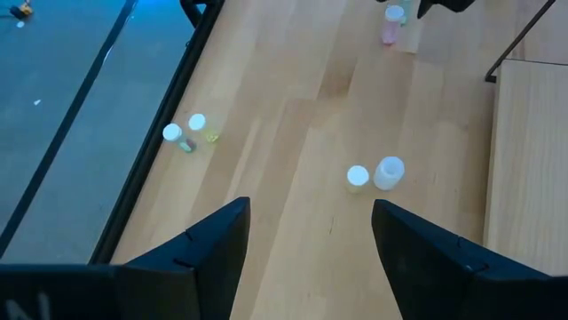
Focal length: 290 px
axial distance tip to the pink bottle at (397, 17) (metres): 0.39
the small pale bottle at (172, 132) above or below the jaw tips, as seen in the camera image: above
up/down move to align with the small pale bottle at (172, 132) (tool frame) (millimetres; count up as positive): -50
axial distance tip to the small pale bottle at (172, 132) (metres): 0.33
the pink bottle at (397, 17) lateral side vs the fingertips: right
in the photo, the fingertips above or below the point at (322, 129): below
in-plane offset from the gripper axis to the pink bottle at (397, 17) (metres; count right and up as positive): 0.16, 0.12
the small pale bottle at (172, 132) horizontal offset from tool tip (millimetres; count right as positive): -184
